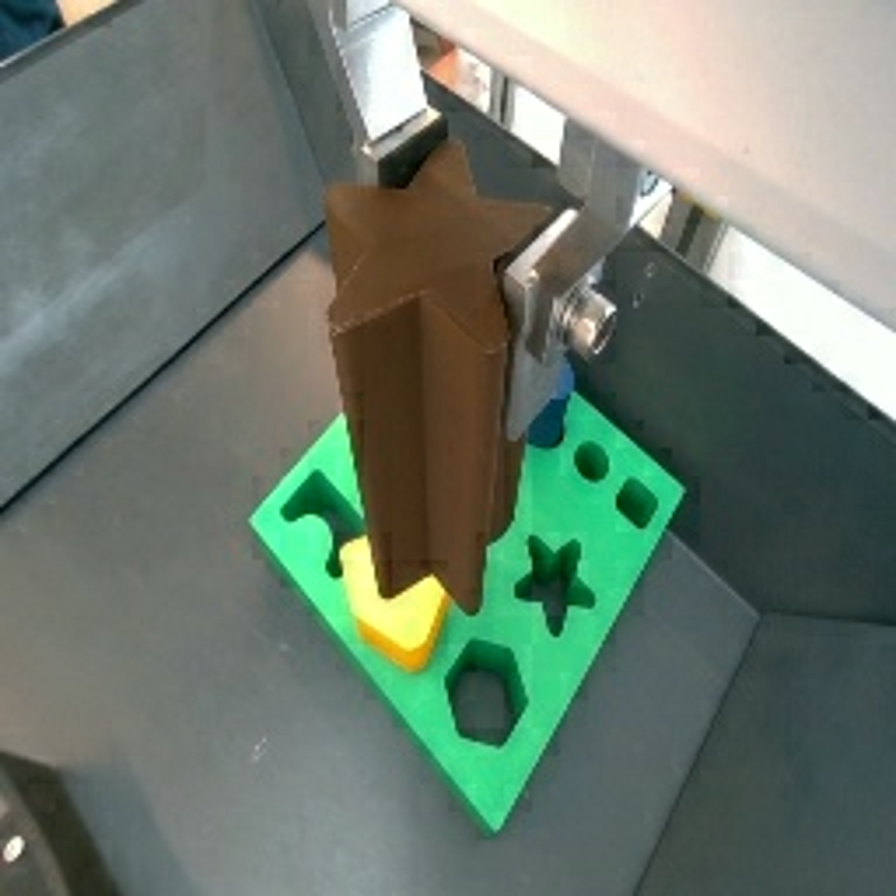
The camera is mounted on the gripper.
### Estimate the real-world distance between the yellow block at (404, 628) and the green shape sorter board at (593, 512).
Approximately 16.5 cm

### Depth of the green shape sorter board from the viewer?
Approximately 40.2 cm

